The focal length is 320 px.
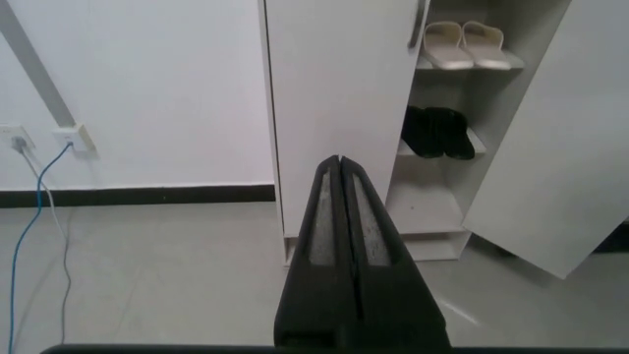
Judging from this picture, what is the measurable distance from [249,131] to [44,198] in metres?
0.768

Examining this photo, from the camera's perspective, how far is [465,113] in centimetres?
90.8

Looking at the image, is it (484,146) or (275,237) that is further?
(275,237)

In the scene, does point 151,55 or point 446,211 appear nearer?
point 151,55

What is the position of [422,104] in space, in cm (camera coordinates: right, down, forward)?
(32.0, -22.6, 95.5)

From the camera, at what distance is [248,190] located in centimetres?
112.8

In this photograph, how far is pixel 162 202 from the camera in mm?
1134

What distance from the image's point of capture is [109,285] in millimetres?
932

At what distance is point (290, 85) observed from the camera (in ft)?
1.894

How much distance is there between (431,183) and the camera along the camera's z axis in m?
1.036

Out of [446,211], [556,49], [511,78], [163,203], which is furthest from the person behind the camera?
[163,203]

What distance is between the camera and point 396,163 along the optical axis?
1.094 m

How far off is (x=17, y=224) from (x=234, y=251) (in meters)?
0.749

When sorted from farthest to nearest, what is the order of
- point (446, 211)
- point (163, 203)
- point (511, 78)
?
point (163, 203) → point (446, 211) → point (511, 78)

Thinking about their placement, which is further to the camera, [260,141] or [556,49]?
[260,141]

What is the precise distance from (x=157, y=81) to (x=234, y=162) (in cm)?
32.5

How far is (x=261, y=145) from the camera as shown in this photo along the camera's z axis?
3.335 ft

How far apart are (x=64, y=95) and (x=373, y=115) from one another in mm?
839

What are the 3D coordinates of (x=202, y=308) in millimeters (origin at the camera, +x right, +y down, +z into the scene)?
(-305, 350, 893)

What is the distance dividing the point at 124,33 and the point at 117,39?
2.5cm

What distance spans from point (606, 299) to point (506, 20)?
2.807 feet

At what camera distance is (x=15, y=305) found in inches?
34.94

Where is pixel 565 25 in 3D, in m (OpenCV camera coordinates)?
(0.429, -0.266, 0.547)
